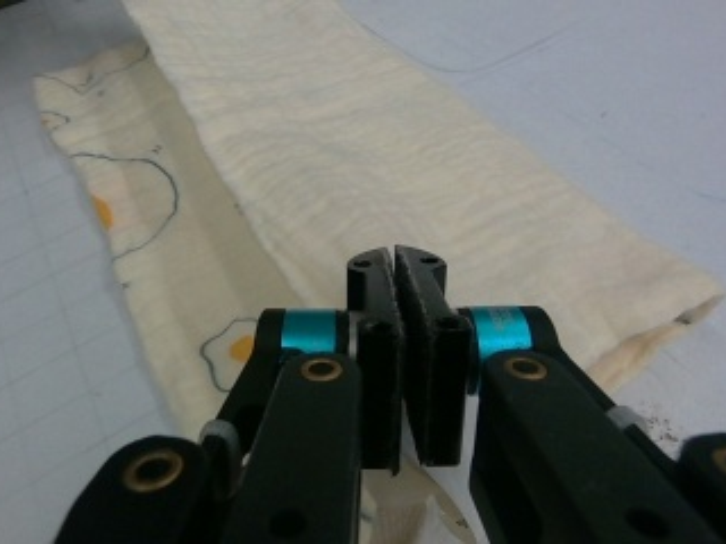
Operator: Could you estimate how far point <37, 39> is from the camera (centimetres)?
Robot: about 30.2 cm
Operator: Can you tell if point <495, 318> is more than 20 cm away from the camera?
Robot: no
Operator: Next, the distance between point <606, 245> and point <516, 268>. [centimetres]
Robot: about 3.5 cm
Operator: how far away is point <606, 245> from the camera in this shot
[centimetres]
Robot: about 18.2 cm
